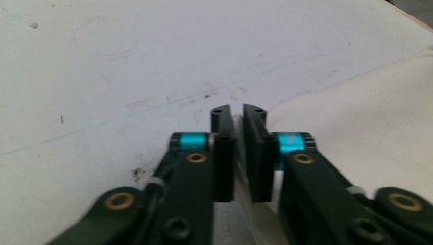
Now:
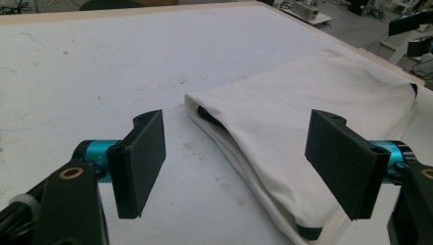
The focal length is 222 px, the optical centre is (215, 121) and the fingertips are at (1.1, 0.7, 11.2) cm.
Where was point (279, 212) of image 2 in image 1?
out of view
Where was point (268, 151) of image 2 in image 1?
out of view
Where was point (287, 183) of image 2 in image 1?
out of view
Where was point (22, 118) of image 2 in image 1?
out of view
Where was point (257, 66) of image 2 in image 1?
[327, 72]
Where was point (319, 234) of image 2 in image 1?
out of view
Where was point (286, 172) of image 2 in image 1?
out of view
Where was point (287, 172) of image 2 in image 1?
out of view
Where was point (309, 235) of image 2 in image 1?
out of view
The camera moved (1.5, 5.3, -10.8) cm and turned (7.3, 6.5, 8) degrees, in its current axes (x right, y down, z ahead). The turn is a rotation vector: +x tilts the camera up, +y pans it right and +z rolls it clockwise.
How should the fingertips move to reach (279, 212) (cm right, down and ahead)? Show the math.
Match in image 1: out of view, so can't triangulate
Depth by eye ≈ 17.3 cm
Right of the camera = (x - centre x) × depth / focal length = (279 - 215) × 17.3 / 222 = 5.0 cm
Down from the camera = (y - centre y) × depth / focal length = (212 - 121) × 17.3 / 222 = 7.1 cm
Offset = (right, down, depth) - fingertips = (5.0, 7.1, 17.3) - (1.1, 0.7, 11.2) = (3.9, 6.4, 6.1) cm
Is that point where the fingertips would close? no
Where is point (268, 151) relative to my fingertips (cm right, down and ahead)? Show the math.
Match in image 1: out of view, so can't triangulate
Depth by eye ≈ 21.2 cm
Right of the camera = (x - centre x) × depth / focal length = (268 - 215) × 21.2 / 222 = 5.1 cm
Down from the camera = (y - centre y) × depth / focal length = (151 - 121) × 21.2 / 222 = 2.9 cm
Offset = (right, down, depth) - fingertips = (5.1, 2.9, 21.2) - (1.1, 0.7, 11.2) = (4.0, 2.2, 10.0) cm
Is that point where the fingertips would close? no
